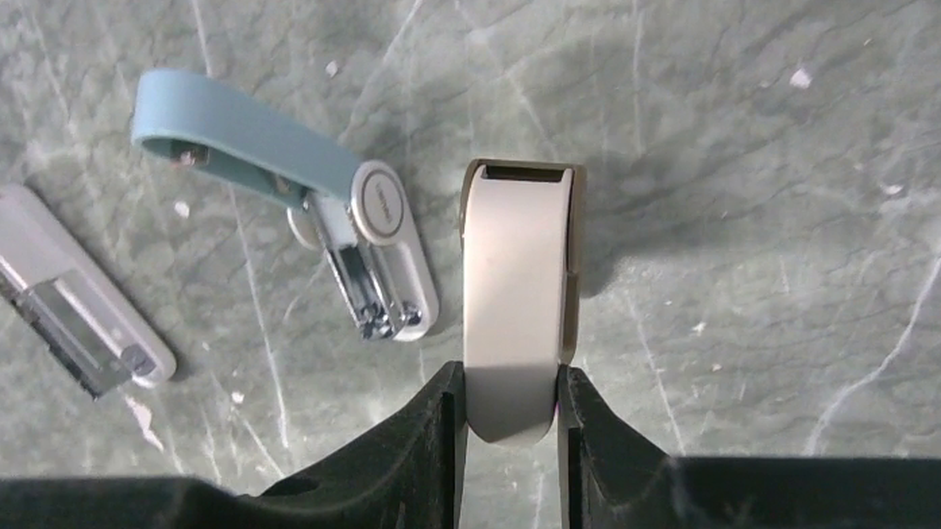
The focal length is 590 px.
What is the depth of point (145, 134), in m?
0.12
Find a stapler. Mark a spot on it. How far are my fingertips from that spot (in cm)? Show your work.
Where the fingertips would meet: at (517, 376), depth ≈ 14.9 cm
Stapler: at (216, 132), depth ≈ 13.0 cm
Forward = object depth - fingertip depth = 13.0 - 14.9 = -1.9 cm
Right of the fingertips ≈ -6.6 cm
Down from the fingertips ≈ -5.6 cm
Total distance = sqrt(forward^2 + right^2 + down^2) = sqrt((-1.9)^2 + (-6.6)^2 + (-5.6)^2) = 8.9 cm
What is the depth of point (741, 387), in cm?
18.8
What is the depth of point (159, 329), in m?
0.27
